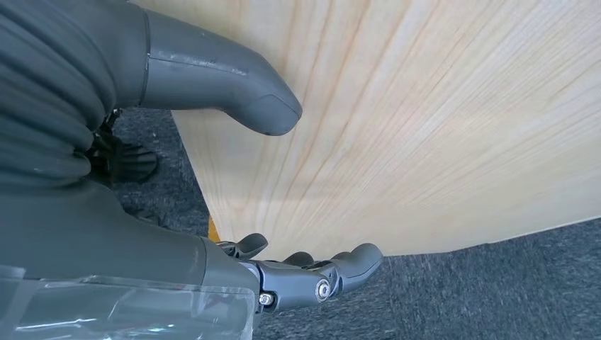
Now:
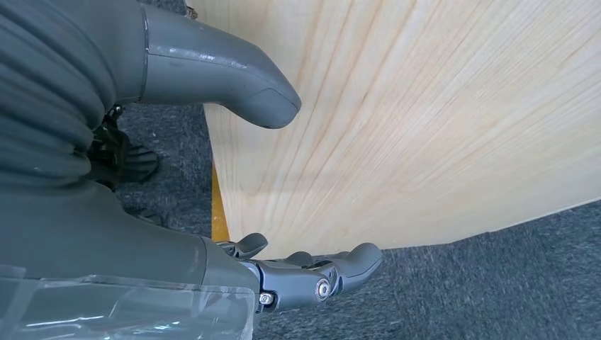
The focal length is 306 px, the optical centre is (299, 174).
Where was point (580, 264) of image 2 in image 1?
[581, 277]
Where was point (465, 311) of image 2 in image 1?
[462, 321]
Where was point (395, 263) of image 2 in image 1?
[392, 270]
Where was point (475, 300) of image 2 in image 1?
[472, 311]
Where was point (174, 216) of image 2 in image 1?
[172, 217]
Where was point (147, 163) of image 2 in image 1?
[146, 163]
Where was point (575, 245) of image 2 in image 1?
[577, 258]
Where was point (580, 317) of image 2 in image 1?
[579, 332]
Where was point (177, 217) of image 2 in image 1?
[174, 219]
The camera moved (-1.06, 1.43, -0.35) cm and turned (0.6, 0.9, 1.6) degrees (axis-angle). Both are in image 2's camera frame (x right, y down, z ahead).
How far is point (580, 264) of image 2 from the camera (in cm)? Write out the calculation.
In image 1: (581, 277)
Lens distortion: small
Corrected for the turn = (581, 277) rotated by (-0.6, -0.9, -1.6) degrees = (576, 271)
Parallax in y = 271 - 264 = 7 px, too small to triangulate
Estimated depth ≈ 63.2 cm
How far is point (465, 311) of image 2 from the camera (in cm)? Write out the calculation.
In image 1: (462, 321)
Lens distortion: small
Corrected for the turn = (462, 321) rotated by (-0.6, -0.9, -1.6) degrees = (461, 319)
Parallax in y = 319 - 311 = 8 px, too small to triangulate
Estimated depth ≈ 56.0 cm
